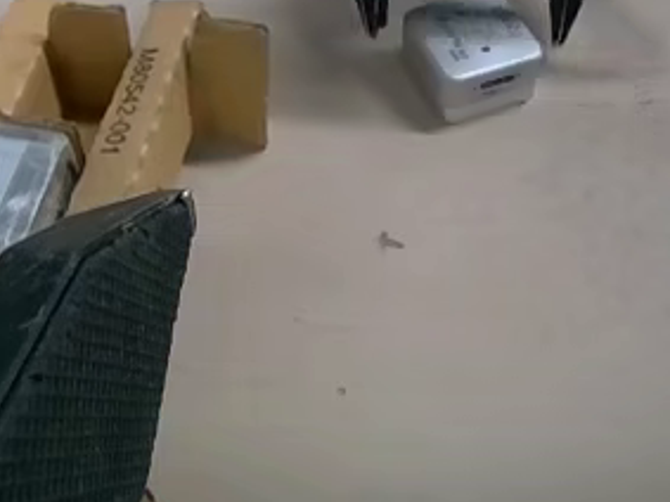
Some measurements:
Query: Tell me if point [76, 346] is beyond 0.043 m from the camera. Return a boolean.
Result: True
Query: Determine the distance from point [76, 346] to point [41, 275]. Report lengths in m.
Result: 0.007 m.
Query: Assess if point [86, 259] is at a larger distance from the camera than point [294, 327]. Return a boolean.
Result: False
Query: Distance of point [41, 275] from the lens? Report lengths in m.
Result: 0.078 m.
Query: What's the depth of point [8, 29] in this frame? Report lengths in m.
Result: 0.290 m.
Query: Less than 0.1 m from the camera: is that where point [228, 221] is? Return a boolean.
Result: False
